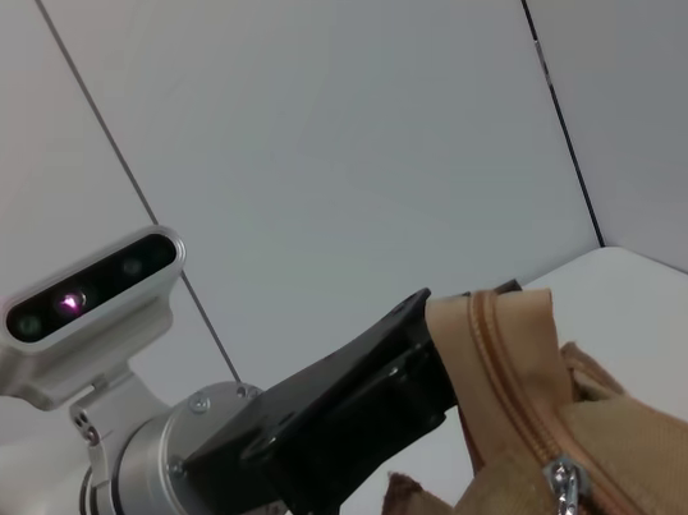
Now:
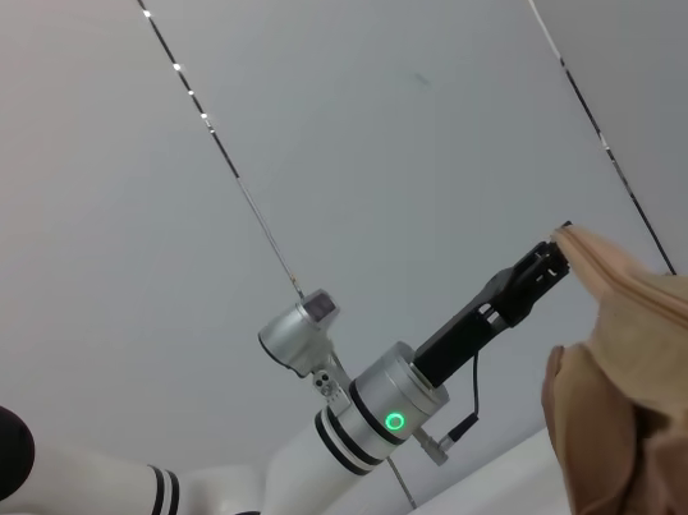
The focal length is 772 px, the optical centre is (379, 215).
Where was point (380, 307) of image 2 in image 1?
[232, 201]
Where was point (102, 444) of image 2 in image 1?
out of view
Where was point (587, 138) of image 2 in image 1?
[507, 10]
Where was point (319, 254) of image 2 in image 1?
[155, 131]
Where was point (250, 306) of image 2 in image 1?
[59, 190]
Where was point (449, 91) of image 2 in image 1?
out of view
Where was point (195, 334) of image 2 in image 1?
out of view
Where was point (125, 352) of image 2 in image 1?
out of view
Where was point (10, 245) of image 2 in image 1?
out of view
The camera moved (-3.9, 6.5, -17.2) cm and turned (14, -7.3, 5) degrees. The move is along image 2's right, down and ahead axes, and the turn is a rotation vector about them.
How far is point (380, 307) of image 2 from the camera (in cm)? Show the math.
In image 1: (232, 201)
Lens distortion: small
With the camera's turn undone = (232, 201) rotated by (-14, 7.3, -5) degrees = (337, 400)
Parallax in y = 400 - 307 = 93 px
Pixels from centre = 400 - 215 = 185 px
Depth = (focal length * move down - pixels from centre * move ahead) / parallax = (772 * 6.5 - 185 * (-17.2)) / 93 = (5018 - (-3182)) / 93 = 8200 / 93 = 88.2 cm
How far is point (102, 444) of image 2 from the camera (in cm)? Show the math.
In image 1: out of view, so can't triangulate
Depth by eye ≈ 82.3 cm
